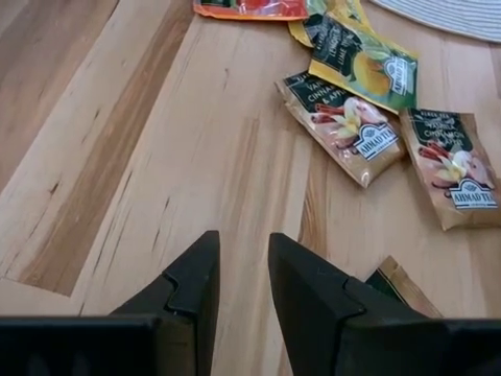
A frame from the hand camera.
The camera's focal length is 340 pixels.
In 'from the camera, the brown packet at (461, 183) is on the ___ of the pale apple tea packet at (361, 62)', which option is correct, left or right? right
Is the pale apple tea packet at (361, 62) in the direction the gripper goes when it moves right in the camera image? yes
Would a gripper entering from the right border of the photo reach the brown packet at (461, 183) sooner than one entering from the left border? yes
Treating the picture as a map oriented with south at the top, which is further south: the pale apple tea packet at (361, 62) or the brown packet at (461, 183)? the pale apple tea packet
